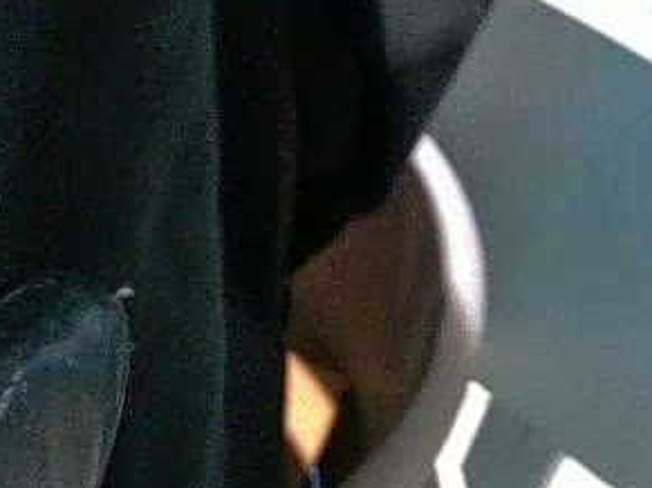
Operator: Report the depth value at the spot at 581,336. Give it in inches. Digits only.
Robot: 15.8
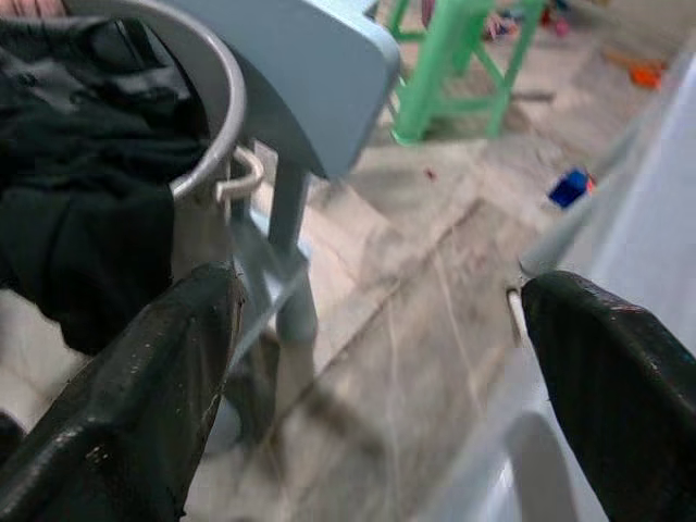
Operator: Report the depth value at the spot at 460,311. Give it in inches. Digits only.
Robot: 39.7
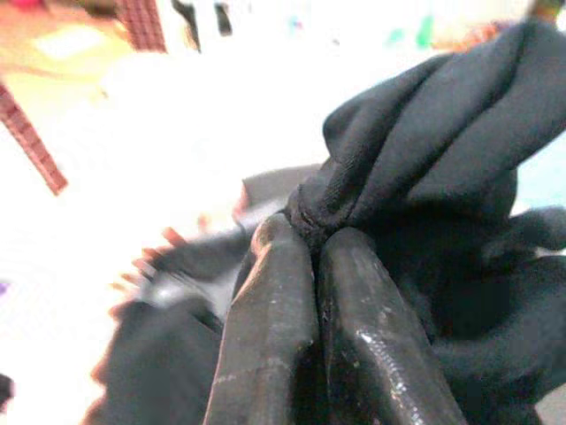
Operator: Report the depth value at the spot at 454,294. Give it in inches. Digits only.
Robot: 4.0
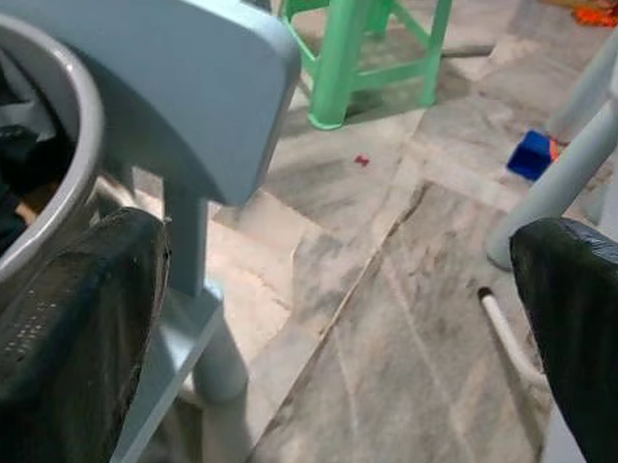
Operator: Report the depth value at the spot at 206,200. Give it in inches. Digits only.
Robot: 21.0
